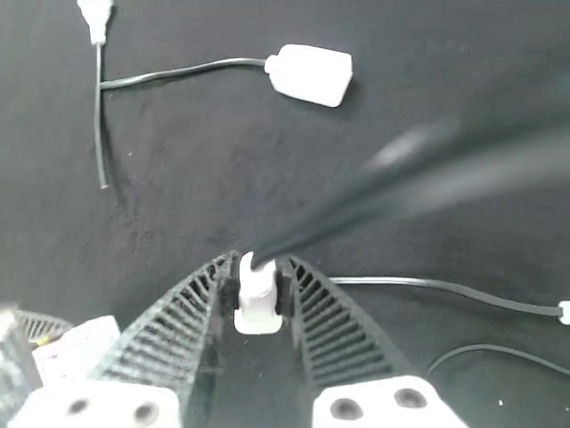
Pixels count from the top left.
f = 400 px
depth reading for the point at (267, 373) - 10 inches.
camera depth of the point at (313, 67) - 11 inches.
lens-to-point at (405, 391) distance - 3 inches.
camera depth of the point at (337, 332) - 4 inches.
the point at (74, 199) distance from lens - 12 inches.
